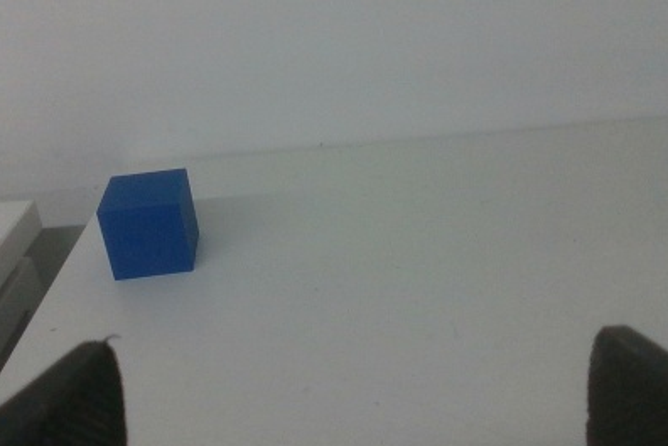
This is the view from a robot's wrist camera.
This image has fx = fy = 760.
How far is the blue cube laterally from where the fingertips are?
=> The left-right offset of the blue cube with respect to the end effector is 11.5 centimeters left.
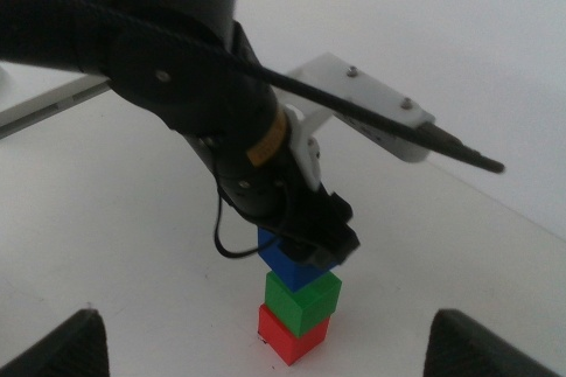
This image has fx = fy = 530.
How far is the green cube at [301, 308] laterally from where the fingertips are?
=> The left-right offset of the green cube at [301, 308] with respect to the end effector is 4.7 centimeters right.
